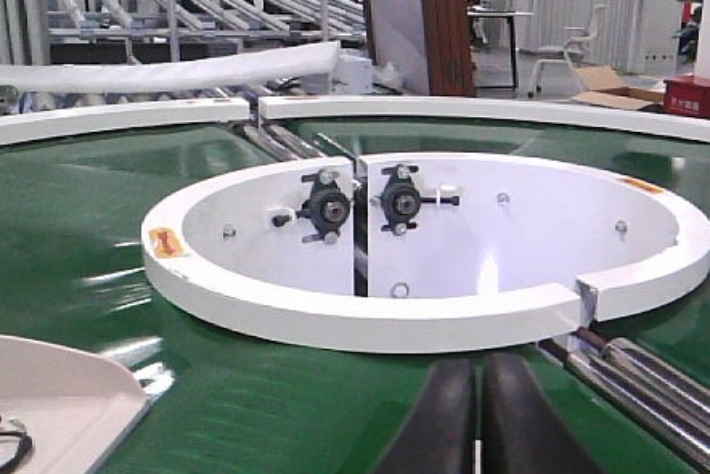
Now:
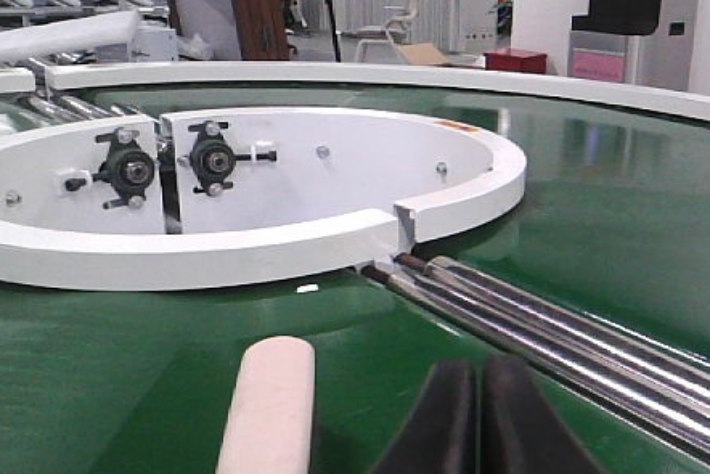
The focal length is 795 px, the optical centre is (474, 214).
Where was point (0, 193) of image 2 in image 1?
[219, 228]
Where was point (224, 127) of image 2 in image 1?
[413, 171]
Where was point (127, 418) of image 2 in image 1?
out of view
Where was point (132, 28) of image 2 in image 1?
[334, 58]
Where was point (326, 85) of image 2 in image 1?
[508, 123]
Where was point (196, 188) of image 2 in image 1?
[384, 226]
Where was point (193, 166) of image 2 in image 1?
[383, 206]
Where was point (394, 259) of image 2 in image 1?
[572, 333]
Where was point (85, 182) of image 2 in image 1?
[290, 218]
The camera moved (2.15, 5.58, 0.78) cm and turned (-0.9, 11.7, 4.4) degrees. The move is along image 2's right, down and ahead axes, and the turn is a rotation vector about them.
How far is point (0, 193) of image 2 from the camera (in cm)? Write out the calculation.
Same point in image 1: (219, 228)
Lens distortion: small
With the camera's turn undone = (219, 228) rotated by (0.9, -11.7, -4.4) degrees = (26, 244)
Shift in y = 244 - 193 = 51 px
Pixels from centre = 244 - 214 = 30 px
Depth = (focal length × move down - pixels from centre × move ahead) / shift = (795 × 5.58 - 30 × 0.78) / 51 = (4436.1 - 23.4) / 51 = 4412.7 / 51 = 86.5 cm
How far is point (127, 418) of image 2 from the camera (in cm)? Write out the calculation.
Same point in image 1: out of view, so can't triangulate
Depth by eye ≈ 46.0 cm
